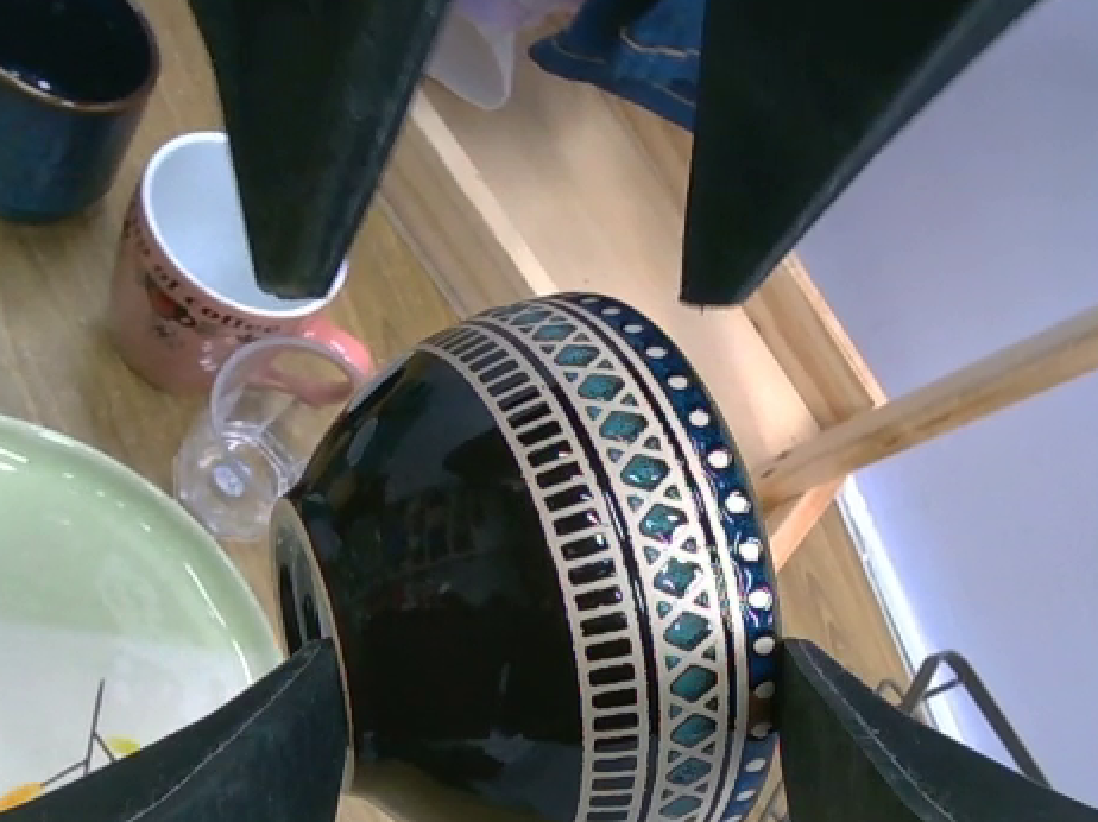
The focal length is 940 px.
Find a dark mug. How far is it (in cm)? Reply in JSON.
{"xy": [13, 136], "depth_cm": 30.2}
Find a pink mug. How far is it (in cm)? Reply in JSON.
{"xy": [186, 298], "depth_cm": 29.9}
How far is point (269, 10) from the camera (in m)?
0.101
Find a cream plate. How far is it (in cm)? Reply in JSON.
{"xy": [39, 616], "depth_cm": 27.4}
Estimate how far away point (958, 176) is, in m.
0.583
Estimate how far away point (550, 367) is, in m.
0.147
